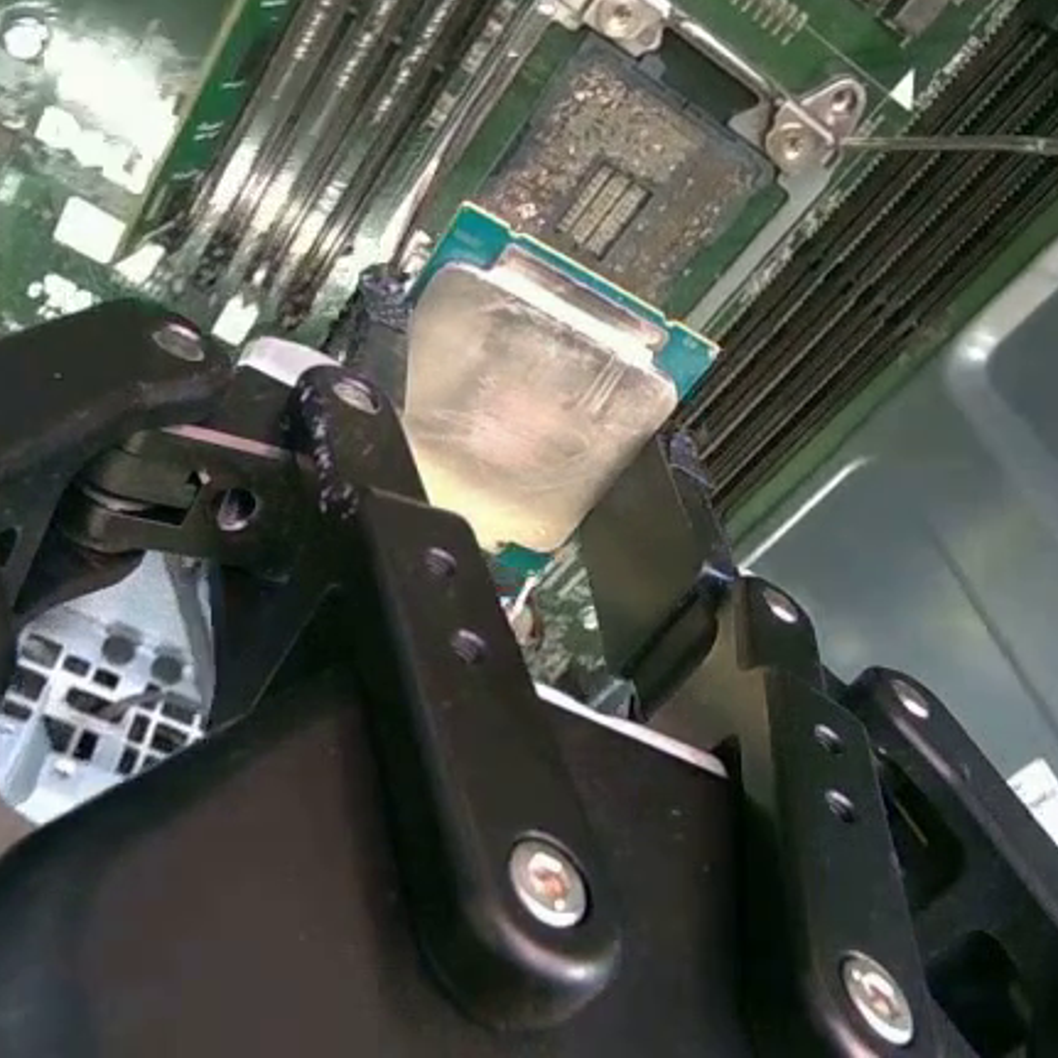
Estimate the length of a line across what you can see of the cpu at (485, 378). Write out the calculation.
Real span ≈ 4.0 cm
Edge pixels: (409, 333), (626, 463)
Apparent span = sqrt((626 - 409)^2 + (463 - 333)^2) = 253 px
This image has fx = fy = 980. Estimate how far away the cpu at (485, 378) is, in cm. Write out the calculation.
Distance from the camera = focal length * real span / apparent span = 980 * 4.0 / 253 = 15.5 cm
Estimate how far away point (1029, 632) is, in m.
0.182
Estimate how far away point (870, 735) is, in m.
0.107
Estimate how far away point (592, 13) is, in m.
0.190
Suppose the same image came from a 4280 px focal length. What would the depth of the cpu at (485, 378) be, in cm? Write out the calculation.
Distance from the camera = focal length * real span / apparent span = 4280 * 4.0 / 253 = 67.7 cm
